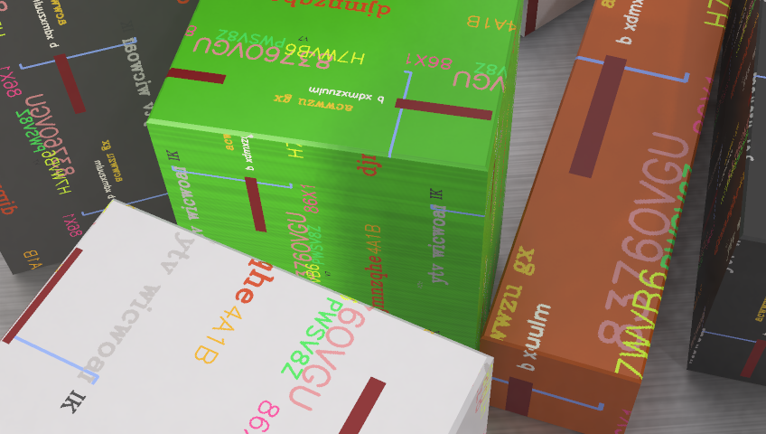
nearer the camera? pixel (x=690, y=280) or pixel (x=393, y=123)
pixel (x=393, y=123)

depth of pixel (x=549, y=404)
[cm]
~32.5 cm

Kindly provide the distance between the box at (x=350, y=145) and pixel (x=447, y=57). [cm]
~3.4 cm

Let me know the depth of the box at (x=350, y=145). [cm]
~24.1 cm

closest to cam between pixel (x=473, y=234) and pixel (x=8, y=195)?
pixel (x=473, y=234)

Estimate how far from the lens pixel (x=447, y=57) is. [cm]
~25.6 cm

